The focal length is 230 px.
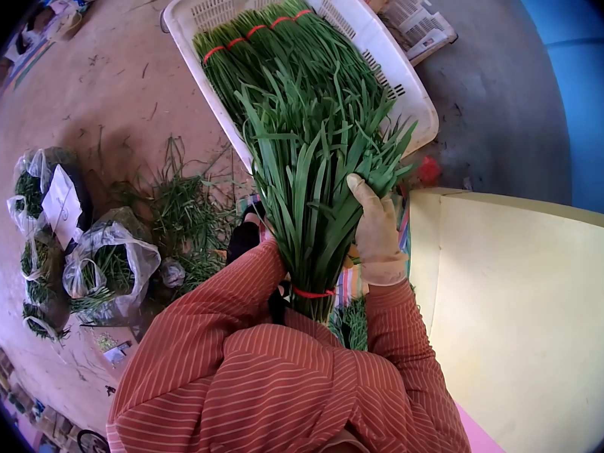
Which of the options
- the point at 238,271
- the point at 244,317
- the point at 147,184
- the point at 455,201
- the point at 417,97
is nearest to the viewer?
the point at 244,317

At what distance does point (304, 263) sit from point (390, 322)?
162 mm

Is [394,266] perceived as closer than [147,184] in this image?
Yes

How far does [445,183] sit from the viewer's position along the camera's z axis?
1349 mm

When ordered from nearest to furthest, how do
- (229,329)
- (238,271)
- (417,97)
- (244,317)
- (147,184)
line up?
(229,329), (244,317), (238,271), (417,97), (147,184)

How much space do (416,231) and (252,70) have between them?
1.134 meters

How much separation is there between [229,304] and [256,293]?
0.054 meters

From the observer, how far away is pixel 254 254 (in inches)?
15.43

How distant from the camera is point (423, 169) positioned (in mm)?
1157

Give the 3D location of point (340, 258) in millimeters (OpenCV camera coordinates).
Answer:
(61, 51, 365)

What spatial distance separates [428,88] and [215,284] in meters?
1.573

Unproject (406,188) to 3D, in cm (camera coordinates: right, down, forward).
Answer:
(58.4, -21.7, 120.2)

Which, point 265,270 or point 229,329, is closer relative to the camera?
point 229,329

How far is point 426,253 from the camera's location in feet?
3.750

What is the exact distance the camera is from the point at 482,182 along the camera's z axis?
1281 millimetres

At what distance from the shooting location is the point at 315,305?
417 millimetres

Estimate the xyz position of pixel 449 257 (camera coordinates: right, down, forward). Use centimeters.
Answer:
(71.0, 15.0, 94.6)

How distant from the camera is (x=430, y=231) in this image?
3.545 ft

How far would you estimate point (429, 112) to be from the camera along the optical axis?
0.462 m

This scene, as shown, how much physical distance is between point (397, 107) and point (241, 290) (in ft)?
1.947

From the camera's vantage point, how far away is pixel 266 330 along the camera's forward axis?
0.241m

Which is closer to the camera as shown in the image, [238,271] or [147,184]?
[238,271]

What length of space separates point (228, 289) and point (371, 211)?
0.753 ft
